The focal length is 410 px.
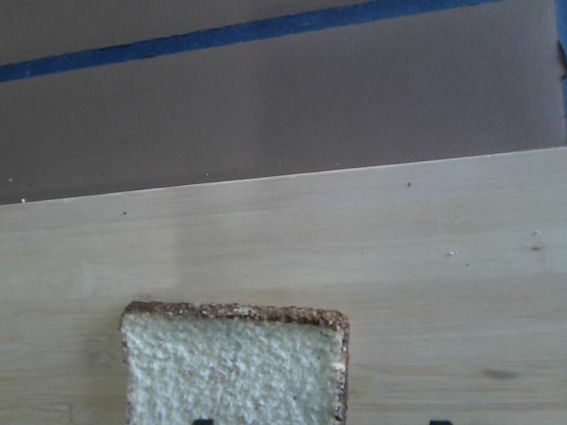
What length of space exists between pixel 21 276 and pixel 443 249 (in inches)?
8.70

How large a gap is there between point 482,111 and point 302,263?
4.52 inches

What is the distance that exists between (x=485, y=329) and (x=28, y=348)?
9.25 inches

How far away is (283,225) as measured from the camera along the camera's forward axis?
0.202m

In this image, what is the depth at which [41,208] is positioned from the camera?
224mm

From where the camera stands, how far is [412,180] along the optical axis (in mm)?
192

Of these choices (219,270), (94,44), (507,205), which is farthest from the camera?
(94,44)

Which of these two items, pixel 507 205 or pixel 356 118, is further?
pixel 356 118

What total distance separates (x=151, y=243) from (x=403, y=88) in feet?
0.494

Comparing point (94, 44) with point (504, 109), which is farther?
point (94, 44)

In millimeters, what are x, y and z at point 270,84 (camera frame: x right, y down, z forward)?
(-7, -67, 217)

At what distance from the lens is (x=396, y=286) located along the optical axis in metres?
0.192

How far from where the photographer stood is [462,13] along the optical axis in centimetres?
20.1

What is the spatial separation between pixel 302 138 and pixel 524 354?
0.145m

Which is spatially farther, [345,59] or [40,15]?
[40,15]

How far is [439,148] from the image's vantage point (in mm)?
202

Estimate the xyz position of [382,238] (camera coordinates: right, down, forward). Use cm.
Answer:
(4.6, 1.3, 19.3)

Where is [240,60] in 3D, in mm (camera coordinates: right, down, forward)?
(-24, -81, 220)

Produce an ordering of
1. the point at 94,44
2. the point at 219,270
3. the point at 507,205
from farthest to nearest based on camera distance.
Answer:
the point at 94,44, the point at 219,270, the point at 507,205

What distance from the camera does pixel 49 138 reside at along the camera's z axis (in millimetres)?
238

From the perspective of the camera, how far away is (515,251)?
184 millimetres

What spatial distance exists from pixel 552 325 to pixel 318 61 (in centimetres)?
16.7

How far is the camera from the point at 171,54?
0.226 m
